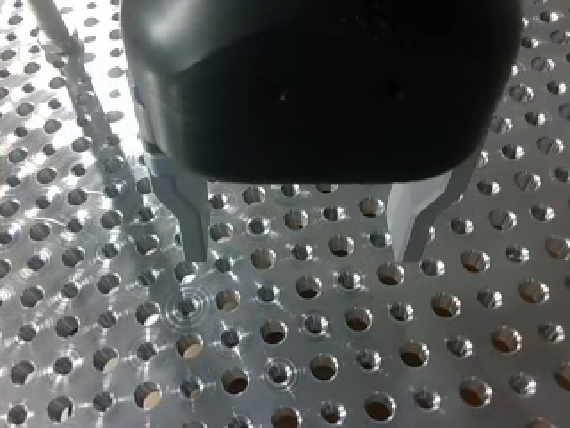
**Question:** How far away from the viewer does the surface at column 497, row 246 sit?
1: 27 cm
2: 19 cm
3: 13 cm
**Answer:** 2

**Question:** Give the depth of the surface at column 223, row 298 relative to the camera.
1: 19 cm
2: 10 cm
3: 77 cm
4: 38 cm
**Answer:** 1

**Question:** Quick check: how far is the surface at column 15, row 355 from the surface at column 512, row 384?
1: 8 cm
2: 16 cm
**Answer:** 2

